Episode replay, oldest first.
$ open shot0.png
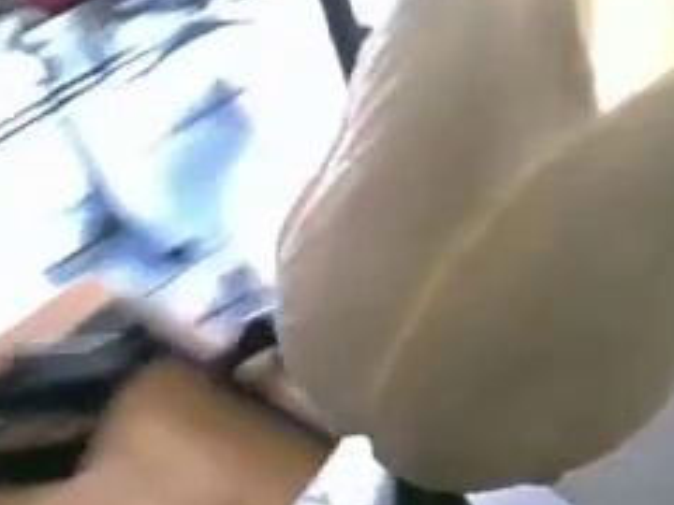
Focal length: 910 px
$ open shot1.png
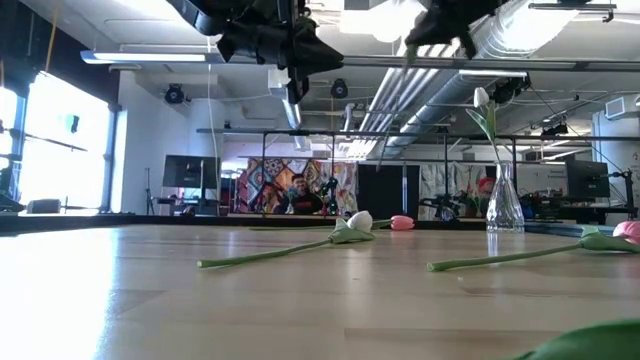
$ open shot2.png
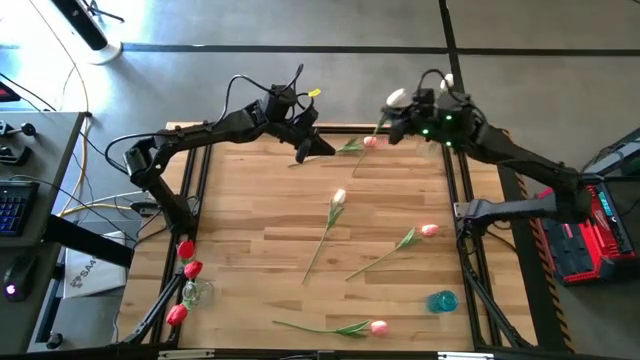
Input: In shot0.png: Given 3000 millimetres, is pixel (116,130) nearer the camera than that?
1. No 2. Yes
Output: 1. No
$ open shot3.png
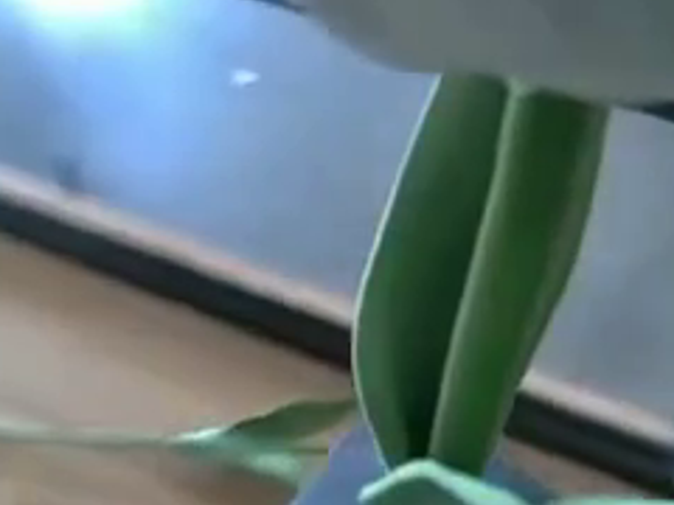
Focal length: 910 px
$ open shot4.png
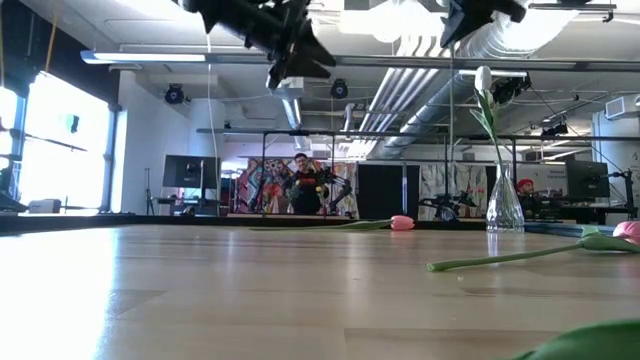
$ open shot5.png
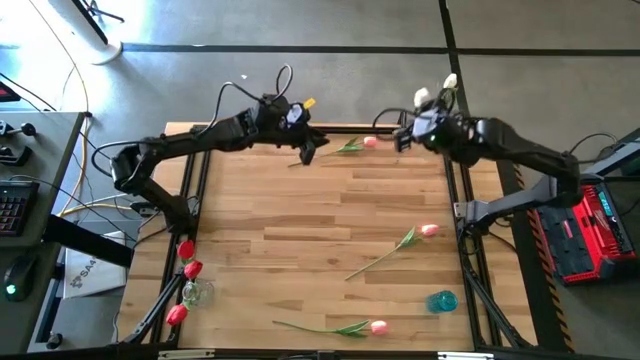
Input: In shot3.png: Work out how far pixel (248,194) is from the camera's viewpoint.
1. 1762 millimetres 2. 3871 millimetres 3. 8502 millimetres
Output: 1. 1762 millimetres
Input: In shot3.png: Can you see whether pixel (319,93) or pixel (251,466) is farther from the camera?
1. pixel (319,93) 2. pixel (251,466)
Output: 1. pixel (319,93)
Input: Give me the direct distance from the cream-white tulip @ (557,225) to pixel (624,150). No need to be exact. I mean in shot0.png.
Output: 8 millimetres
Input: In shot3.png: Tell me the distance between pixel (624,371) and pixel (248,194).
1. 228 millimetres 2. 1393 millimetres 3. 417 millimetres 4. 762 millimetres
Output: 4. 762 millimetres
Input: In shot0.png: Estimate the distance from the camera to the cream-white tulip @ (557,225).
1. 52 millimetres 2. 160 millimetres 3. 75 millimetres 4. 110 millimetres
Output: 3. 75 millimetres
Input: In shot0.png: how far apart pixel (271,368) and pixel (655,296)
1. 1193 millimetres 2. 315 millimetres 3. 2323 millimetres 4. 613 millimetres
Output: 4. 613 millimetres
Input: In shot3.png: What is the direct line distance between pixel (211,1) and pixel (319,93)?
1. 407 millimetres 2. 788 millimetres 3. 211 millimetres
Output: 1. 407 millimetres
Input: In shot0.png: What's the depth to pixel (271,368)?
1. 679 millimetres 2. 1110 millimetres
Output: 1. 679 millimetres
